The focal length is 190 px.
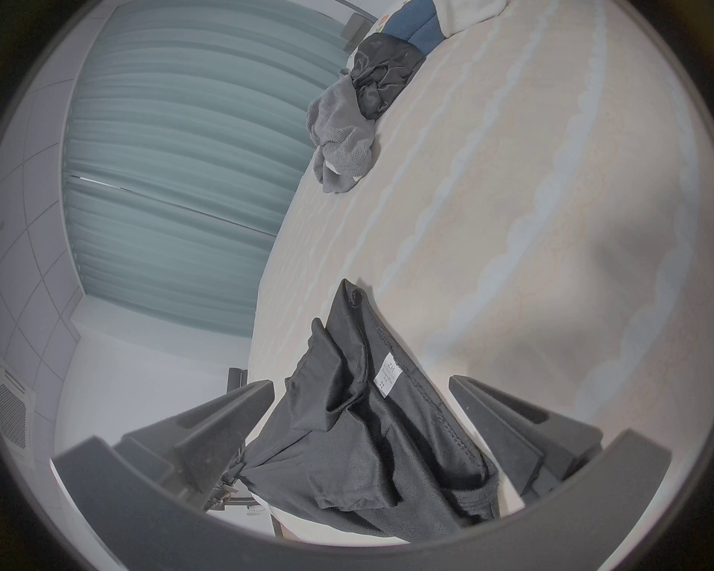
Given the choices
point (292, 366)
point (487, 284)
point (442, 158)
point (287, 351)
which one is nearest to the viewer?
point (487, 284)

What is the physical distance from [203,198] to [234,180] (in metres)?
0.297

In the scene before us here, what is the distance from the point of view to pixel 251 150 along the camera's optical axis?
1.079 m

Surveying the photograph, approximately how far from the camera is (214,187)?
1149 mm

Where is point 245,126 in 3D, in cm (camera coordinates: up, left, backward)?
(106.7, 74.5, -95.3)

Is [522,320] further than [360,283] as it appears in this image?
No

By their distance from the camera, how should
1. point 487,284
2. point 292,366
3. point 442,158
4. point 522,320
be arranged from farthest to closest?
point 292,366
point 442,158
point 487,284
point 522,320

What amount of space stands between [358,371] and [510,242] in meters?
0.152

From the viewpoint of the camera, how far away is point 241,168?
1.139 m

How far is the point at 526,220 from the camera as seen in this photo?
0.083 meters

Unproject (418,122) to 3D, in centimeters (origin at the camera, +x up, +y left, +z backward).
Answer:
(20.0, -7.7, -18.7)

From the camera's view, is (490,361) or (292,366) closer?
(490,361)

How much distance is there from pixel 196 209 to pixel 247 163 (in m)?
0.566

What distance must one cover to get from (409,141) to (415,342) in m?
0.223

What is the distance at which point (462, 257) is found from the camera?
117 millimetres

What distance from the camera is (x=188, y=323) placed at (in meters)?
1.905

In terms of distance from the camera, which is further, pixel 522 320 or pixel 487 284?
pixel 487 284

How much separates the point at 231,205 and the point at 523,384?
174.8 centimetres

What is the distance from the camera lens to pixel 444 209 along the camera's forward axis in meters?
0.136

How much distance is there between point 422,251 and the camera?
148 mm

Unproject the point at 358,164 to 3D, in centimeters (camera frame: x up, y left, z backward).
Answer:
(17.7, -0.4, -25.4)

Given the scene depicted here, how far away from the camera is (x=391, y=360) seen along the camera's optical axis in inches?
5.62

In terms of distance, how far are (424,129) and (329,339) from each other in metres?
0.263
